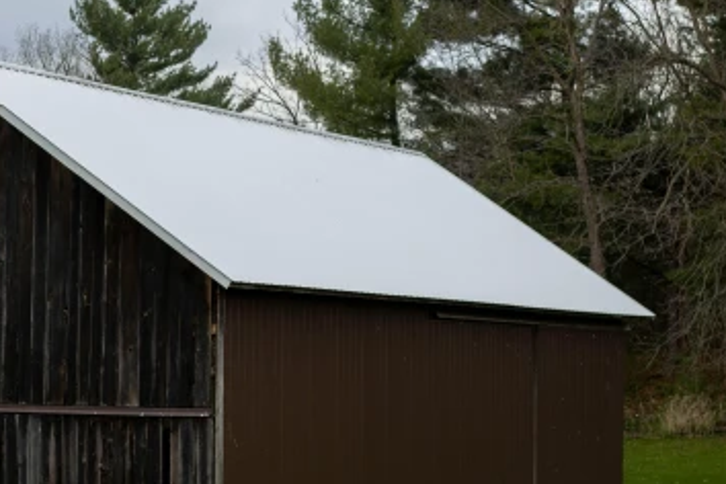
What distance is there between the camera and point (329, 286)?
20962mm

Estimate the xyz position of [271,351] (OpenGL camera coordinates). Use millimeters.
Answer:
(-1048, -1262, -20612)

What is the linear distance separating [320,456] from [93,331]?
3.09 meters

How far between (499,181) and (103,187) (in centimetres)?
2616

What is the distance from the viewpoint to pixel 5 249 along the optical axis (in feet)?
71.2

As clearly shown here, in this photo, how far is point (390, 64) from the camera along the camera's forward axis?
48.2 m

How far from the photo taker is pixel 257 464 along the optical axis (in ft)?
66.8

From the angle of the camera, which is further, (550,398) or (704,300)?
(704,300)

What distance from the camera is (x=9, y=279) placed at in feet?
71.0

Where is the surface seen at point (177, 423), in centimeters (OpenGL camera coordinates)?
(-210, -206, -2020)

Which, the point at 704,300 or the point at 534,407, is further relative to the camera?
the point at 704,300

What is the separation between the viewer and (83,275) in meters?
21.1

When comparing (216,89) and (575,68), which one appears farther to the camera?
(216,89)

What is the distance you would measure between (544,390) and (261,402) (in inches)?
292

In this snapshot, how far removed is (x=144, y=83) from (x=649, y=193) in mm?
19287

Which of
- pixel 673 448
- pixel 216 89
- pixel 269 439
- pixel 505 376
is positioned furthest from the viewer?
pixel 216 89

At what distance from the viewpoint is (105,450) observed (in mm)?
20749

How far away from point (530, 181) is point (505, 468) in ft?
65.6

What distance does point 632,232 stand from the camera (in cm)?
4718

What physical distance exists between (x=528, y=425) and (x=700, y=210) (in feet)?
61.5

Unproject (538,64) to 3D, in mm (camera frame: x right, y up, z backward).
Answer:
(4432, 4499, -46184)

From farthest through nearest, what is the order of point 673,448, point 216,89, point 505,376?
point 216,89 → point 673,448 → point 505,376

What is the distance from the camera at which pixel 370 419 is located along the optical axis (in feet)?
73.3
